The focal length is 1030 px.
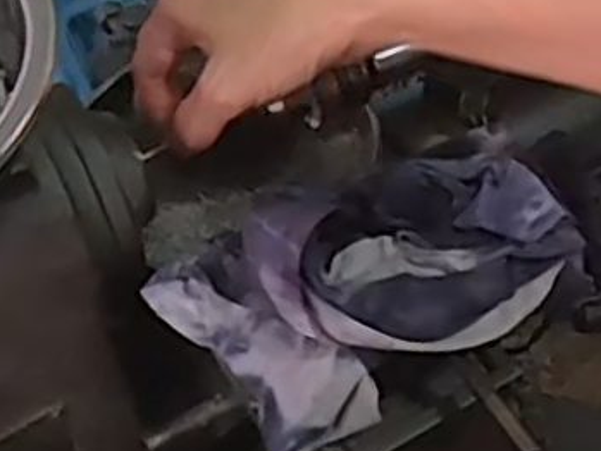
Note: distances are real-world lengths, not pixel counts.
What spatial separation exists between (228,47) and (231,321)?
106 millimetres

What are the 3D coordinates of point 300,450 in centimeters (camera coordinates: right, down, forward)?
(0.1, 8.4, 40.5)

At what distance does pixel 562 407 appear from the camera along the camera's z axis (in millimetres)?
625

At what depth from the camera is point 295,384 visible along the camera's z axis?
1.306 ft

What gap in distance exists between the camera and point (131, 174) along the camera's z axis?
422mm

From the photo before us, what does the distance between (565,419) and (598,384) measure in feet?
0.102

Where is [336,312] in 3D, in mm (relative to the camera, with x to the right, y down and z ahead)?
(13, 31, 377)

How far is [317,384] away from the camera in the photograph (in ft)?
1.299

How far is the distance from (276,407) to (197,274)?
0.061m

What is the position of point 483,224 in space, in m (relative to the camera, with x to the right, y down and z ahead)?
(0.071, 0.000, 0.397)

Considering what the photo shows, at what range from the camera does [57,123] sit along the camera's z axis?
39.8 cm

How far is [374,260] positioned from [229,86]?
90mm

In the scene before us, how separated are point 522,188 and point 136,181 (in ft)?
0.504

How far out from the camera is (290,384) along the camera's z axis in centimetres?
39.8

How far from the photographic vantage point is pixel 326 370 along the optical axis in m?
0.396

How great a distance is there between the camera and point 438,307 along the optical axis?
0.390m

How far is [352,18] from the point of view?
1.267 ft

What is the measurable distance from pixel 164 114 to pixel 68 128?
0.056m
